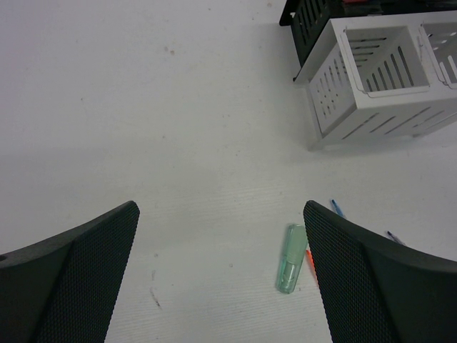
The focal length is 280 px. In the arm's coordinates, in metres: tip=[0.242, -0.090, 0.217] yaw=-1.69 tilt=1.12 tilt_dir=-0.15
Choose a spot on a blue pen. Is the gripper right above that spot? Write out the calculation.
Blue pen: pixel (335, 205)
Spot straight below the gripper: (211, 239)
Error right in the image: about 0.168 m
Error up in the image: about 0.046 m
Image right, in the arm's axes = (cos(yaw), sin(yaw)) = (cos(-1.69), sin(-1.69)) = (-0.119, -0.993)
Image up, in the arm's axes = (-sin(yaw), cos(yaw)) = (0.993, -0.119)
Move = error right * image right + error up * image up = 0.168 * (-0.119, -0.993) + 0.046 * (0.993, -0.119) = (0.026, -0.172) m
Goal = tip + move = (0.242, -0.090) + (0.026, -0.172) = (0.268, -0.262) m
Length of the move = sqrt(0.026^2 + (-0.172)^2) = 0.174 m
Lined up (within 0.02 m)? 0.174 >= 0.02, so no
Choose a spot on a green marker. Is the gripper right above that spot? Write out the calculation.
Green marker: pixel (295, 239)
Spot straight below the gripper: (211, 239)
Error right in the image: about 0.107 m
Error up in the image: about 0.000 m
Image right, in the arm's axes = (cos(yaw), sin(yaw)) = (cos(-1.69), sin(-1.69)) = (-0.119, -0.993)
Image up, in the arm's axes = (-sin(yaw), cos(yaw)) = (0.993, -0.119)
Move = error right * image right + error up * image up = 0.107 * (-0.119, -0.993) + 0.000 * (0.993, -0.119) = (-0.013, -0.106) m
Goal = tip + move = (0.242, -0.090) + (-0.013, -0.106) = (0.229, -0.196) m
Length of the move = sqrt((-0.013)^2 + (-0.106)^2) = 0.107 m
Lined up (within 0.02 m)? 0.107 >= 0.02, so no
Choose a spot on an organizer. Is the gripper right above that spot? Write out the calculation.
Organizer: pixel (378, 75)
Spot straight below the gripper: (211, 239)
Error right in the image: about 0.207 m
Error up in the image: about 0.202 m
Image right, in the arm's axes = (cos(yaw), sin(yaw)) = (cos(-1.69), sin(-1.69)) = (-0.119, -0.993)
Image up, in the arm's axes = (-sin(yaw), cos(yaw)) = (0.993, -0.119)
Move = error right * image right + error up * image up = 0.207 * (-0.119, -0.993) + 0.202 * (0.993, -0.119) = (0.176, -0.230) m
Goal = tip + move = (0.242, -0.090) + (0.176, -0.230) = (0.418, -0.320) m
Length of the move = sqrt(0.176^2 + (-0.230)^2) = 0.290 m
Lined up (within 0.02 m)? 0.290 >= 0.02, so no
